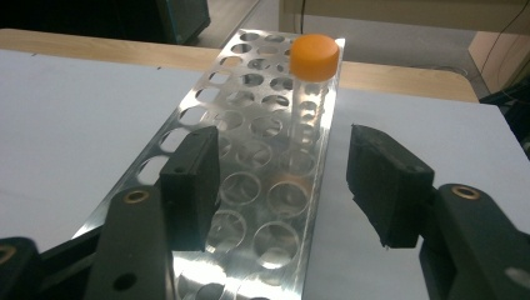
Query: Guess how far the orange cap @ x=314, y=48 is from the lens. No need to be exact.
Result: 12 cm
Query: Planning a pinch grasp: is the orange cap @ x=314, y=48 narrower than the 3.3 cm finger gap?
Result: Yep
